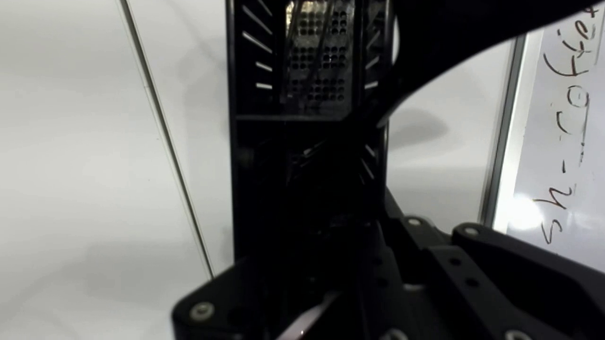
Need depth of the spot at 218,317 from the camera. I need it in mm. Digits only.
84
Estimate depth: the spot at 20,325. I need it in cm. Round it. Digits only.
33
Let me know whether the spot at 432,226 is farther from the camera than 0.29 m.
No.
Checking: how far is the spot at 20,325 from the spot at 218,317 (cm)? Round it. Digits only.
36
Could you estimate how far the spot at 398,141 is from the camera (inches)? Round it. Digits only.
12
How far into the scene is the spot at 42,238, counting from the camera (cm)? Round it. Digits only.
32
